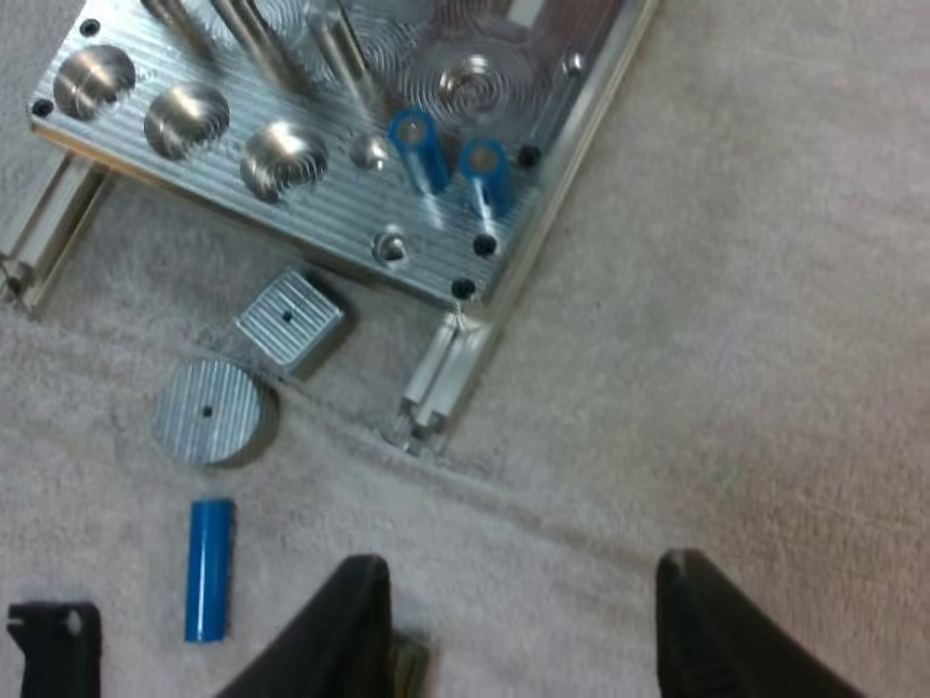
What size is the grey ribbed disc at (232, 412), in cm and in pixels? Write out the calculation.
True size: about 5.3 cm
Endpoints: (159, 412), (276, 412)
Size in pixels = 276 - 159 = 117 px
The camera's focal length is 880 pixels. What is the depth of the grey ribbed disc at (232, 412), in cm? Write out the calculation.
Depth = focal length * true size / size in pixels = 880 * 5.3 / 117 = 39.9 cm
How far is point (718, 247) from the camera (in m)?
0.429
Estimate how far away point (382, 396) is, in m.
0.430
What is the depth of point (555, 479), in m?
0.413
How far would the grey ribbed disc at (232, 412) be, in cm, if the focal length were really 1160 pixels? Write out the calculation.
Depth = focal length * true size / size in pixels = 1160 * 5.3 / 117 = 52.5 cm
